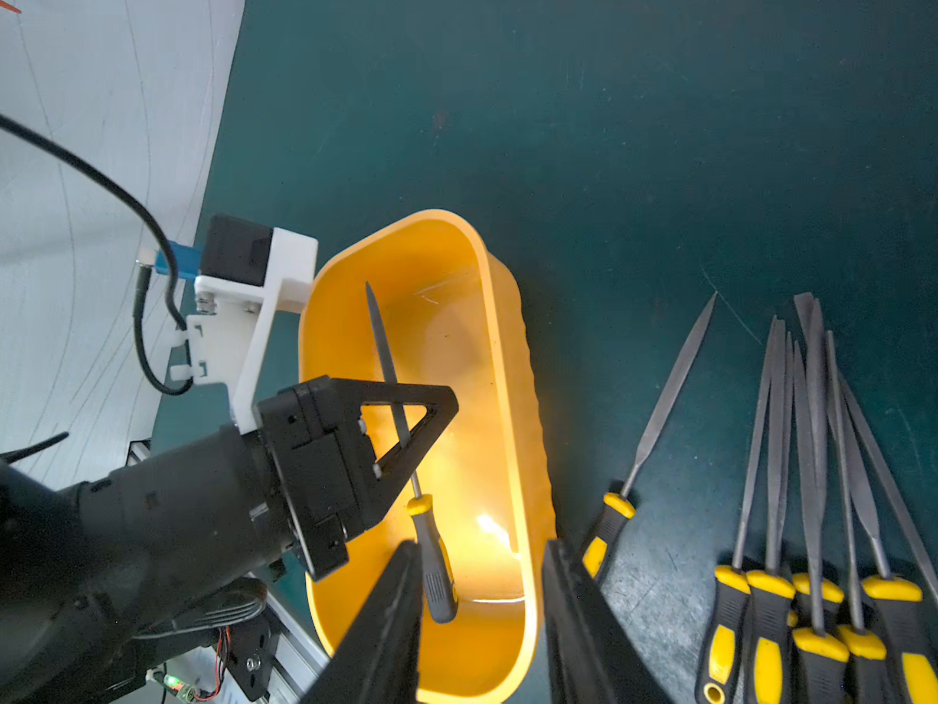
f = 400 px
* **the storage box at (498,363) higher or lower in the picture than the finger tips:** Higher
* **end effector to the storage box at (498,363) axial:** 0.117 meters
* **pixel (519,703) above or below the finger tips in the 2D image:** Below
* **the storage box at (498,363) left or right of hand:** Right
